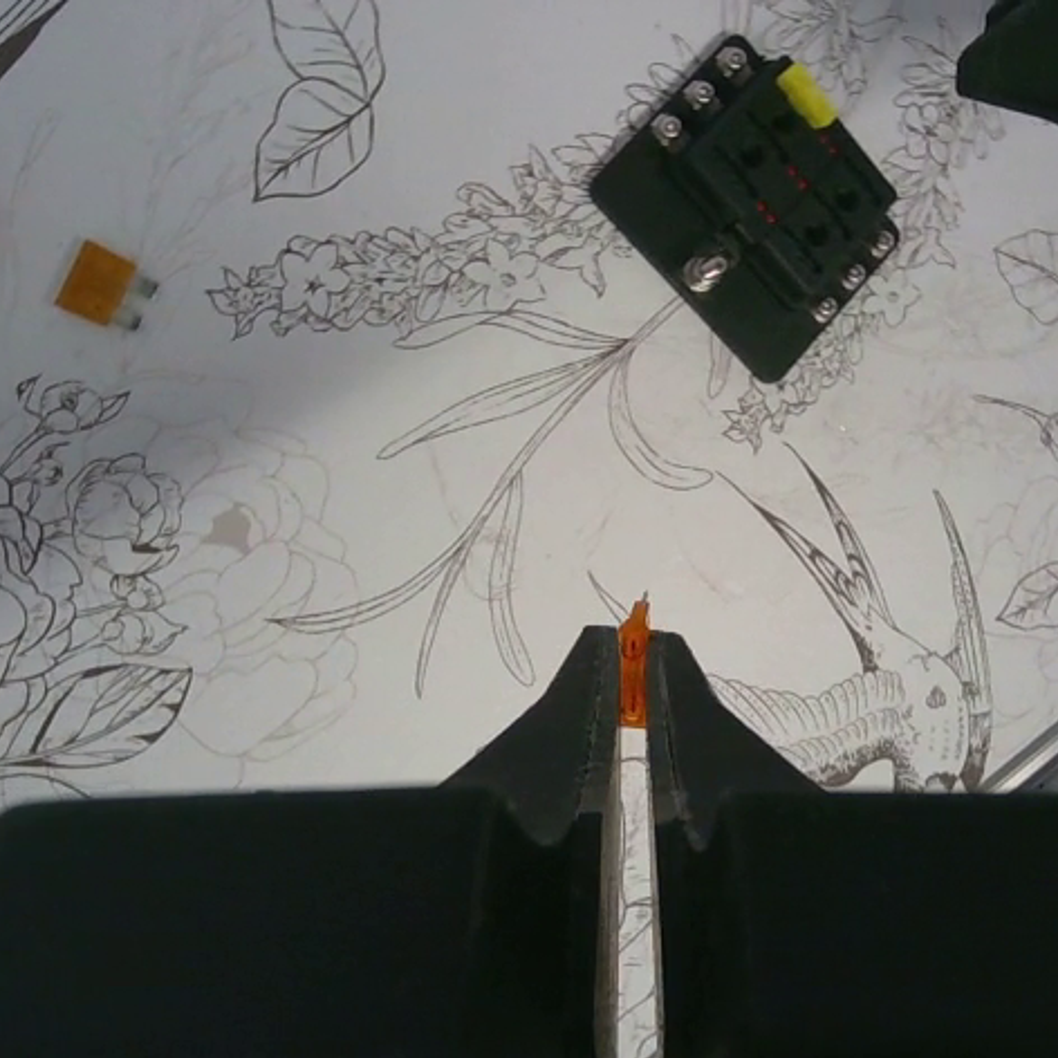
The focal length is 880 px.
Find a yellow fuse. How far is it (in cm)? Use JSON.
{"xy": [803, 90], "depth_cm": 25.3}
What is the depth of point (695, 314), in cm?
28.0
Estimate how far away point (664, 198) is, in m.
0.267
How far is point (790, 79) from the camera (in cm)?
25.2
